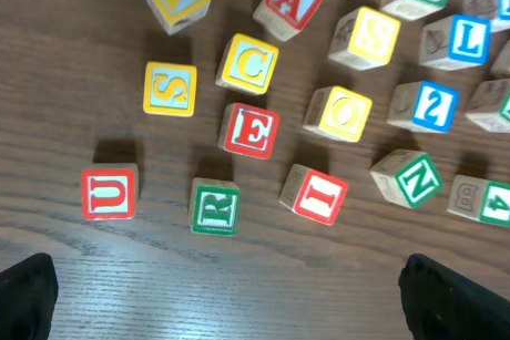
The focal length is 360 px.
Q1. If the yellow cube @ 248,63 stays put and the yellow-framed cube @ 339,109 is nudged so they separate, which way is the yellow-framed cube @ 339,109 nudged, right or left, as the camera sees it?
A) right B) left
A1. A)

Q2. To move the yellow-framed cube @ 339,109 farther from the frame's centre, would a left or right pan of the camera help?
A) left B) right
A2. A)

